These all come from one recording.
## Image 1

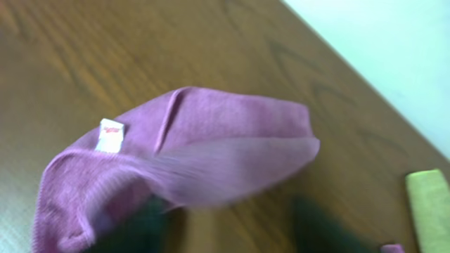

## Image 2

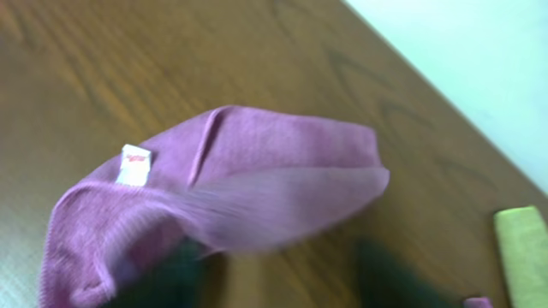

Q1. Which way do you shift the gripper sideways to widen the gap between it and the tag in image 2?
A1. right

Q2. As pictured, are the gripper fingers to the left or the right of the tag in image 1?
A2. right

